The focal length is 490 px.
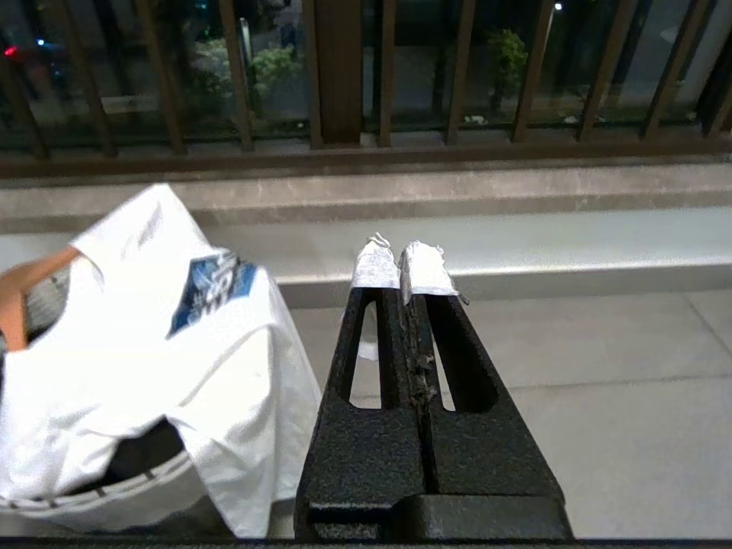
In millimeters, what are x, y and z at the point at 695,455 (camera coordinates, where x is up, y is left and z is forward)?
(-295, -538, 808)

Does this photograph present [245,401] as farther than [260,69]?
No

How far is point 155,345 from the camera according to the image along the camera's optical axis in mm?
554

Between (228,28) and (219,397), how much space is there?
1.955 ft

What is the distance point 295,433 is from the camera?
23.72 inches

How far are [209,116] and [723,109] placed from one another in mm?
946

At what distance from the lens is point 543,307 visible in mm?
1053

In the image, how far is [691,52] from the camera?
34.82 inches

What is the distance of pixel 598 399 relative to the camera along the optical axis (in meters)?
0.882

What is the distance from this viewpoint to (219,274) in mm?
593

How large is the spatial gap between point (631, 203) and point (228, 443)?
2.675 ft

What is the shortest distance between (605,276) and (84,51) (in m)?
1.060

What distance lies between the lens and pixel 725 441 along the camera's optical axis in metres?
0.830

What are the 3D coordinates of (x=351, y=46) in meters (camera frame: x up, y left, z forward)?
(0.375, 0.023, 0.807)

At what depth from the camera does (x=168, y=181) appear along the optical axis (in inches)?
35.82
